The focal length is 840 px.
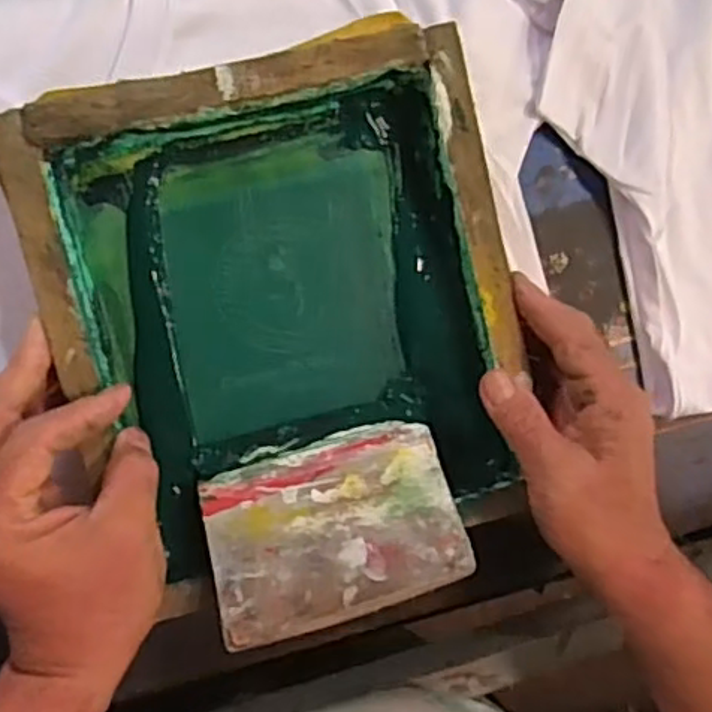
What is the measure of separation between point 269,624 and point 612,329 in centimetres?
27.7

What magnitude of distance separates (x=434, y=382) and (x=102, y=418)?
0.18 meters

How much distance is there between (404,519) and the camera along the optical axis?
0.43m

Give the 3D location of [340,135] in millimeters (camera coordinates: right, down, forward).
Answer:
(-9, -122, 462)

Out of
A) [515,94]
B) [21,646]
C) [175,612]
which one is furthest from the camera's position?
[515,94]

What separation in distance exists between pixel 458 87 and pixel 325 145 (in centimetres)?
7.9

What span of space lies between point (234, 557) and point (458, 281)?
7.51 inches

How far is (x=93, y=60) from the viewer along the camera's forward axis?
1.548ft

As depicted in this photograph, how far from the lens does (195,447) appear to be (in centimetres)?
46.3

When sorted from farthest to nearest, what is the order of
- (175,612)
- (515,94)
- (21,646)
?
(515,94) > (175,612) > (21,646)

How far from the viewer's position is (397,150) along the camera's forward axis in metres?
0.47

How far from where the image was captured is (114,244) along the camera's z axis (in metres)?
0.45

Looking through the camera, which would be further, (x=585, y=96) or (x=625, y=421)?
(x=585, y=96)

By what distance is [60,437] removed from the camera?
389 mm

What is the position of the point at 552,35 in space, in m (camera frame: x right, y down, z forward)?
(0.117, -0.191, 0.494)

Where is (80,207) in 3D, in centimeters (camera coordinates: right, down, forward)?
(-14.7, -7.9, 44.9)

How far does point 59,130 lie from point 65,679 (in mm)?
255

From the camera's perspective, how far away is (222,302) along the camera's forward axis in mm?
464

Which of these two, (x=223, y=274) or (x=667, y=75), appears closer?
(x=223, y=274)

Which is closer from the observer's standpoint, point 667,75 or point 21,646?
point 21,646

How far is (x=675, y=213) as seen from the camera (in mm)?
515

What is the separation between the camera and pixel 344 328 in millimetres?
474

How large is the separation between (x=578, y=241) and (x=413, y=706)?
0.29m
